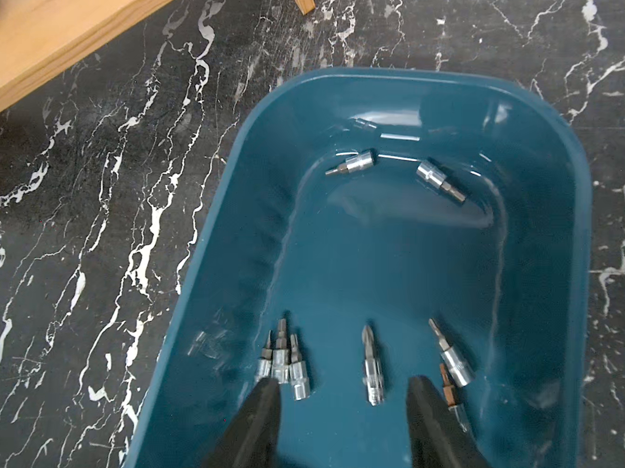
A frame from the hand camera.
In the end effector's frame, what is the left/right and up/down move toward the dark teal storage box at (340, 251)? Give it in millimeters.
Left by 4 millimeters; down by 26 millimeters.
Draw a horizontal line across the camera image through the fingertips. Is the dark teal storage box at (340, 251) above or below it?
Above.
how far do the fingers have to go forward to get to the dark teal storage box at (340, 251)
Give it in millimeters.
113 millimeters.
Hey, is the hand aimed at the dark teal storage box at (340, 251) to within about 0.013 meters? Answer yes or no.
No.
